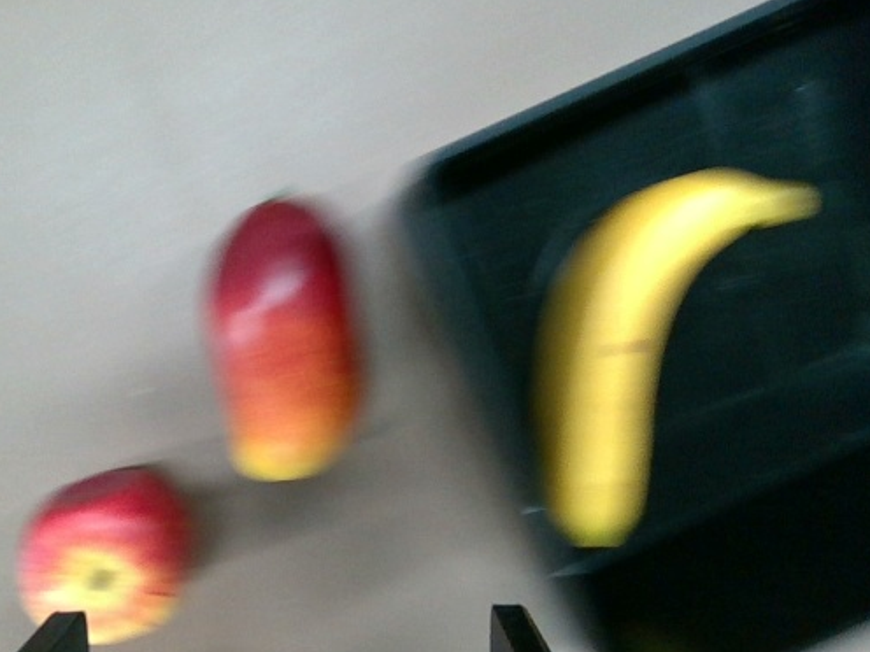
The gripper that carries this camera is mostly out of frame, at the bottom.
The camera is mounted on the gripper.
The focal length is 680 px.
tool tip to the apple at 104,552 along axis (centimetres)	11.2
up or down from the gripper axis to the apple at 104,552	down
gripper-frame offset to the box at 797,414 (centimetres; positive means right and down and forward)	25.5, -2.0, 19.8
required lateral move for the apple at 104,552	left
